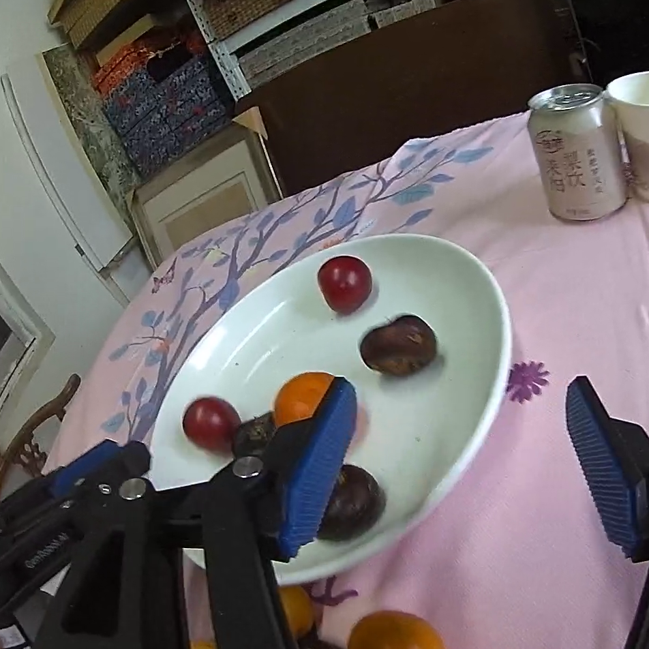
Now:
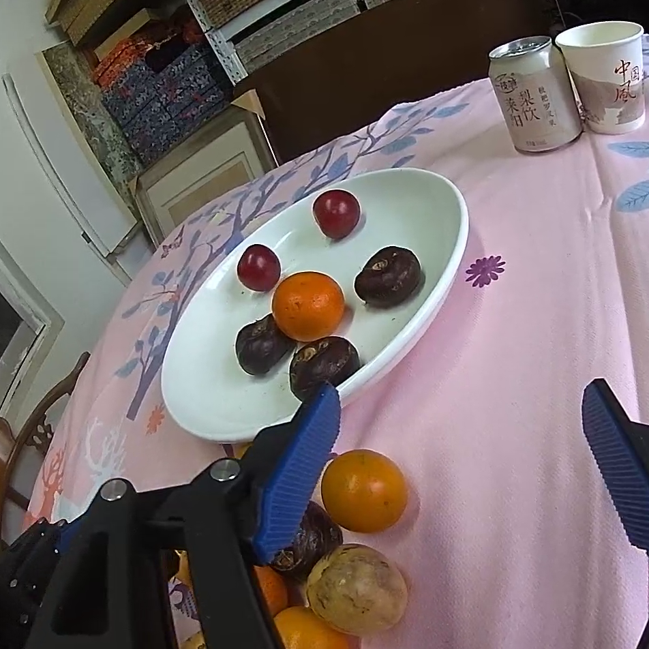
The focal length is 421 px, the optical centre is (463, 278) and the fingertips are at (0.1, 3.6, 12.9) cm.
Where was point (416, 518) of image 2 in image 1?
out of view
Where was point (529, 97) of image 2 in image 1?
[575, 160]
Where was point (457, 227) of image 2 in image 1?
[497, 335]
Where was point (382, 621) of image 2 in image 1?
out of view
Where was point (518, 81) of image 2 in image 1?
[565, 140]
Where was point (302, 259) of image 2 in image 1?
[303, 331]
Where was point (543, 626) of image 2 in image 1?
out of view
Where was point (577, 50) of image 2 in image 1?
[633, 108]
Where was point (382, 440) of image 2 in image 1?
[416, 597]
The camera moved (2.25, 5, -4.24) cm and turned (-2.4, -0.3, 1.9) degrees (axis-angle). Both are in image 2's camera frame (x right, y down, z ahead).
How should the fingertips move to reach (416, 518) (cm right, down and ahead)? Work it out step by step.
Match in image 1: out of view, so can't triangulate
Depth by eye ≈ 16.3 cm
Right of the camera ≈ -2.1 cm
Down from the camera ≈ 10.5 cm
Offset = (right, down, depth) - fingertips = (-2.1, 10.5, 16.3) - (0.1, 3.6, 12.9) = (-2.2, 6.9, 3.4) cm
Would closing now pinch that exact spot? no
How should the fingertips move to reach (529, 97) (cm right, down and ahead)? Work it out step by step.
Match in image 1: (575, 160)
Lens distortion: noticeable, but triangulation still works here
Corrected for the turn = (575, 160) rotated by (2.4, 0.3, -1.9) degrees = (575, 137)
Shift in x = 575 - 529 = 46 px
Pixels from centre = 575 - 463 = 112 px
Depth = (focal length · move right - pixels from centre · move ahead) / shift = (421 · 2.25 - 112 · (-4.24)) / 46 = (947.25 - (-474.88)) / 46 = 1422.13 / 46 = 30.9 cm
Right of the camera ≈ 5.3 cm
Down from the camera ≈ -14.4 cm
Offset = (right, down, depth) - fingertips = (5.3, -14.4, 30.9) - (0.1, 3.6, 12.9) = (5.2, -18.0, 18.0) cm
Would closing now pinch that exact spot? no
